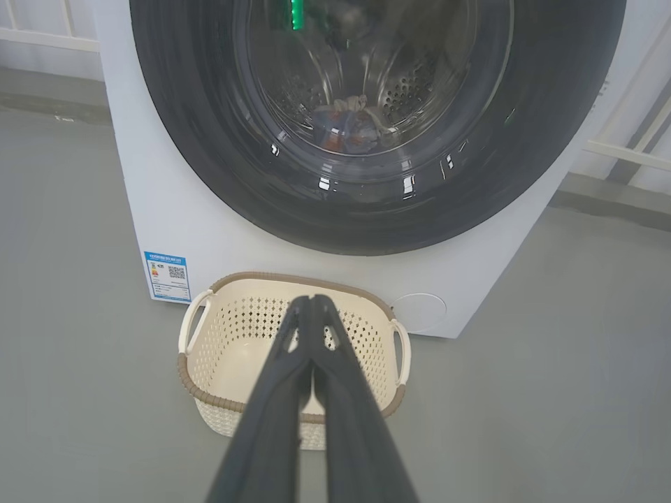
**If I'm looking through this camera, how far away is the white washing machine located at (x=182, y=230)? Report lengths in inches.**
19.5 in

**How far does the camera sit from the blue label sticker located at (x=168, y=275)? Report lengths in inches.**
21.8 in

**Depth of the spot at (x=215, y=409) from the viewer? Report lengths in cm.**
37.4 cm

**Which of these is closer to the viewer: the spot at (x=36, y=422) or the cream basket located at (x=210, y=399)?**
The cream basket located at (x=210, y=399)

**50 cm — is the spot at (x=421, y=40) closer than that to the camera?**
Yes

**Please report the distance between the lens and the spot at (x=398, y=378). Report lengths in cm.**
45.0 cm

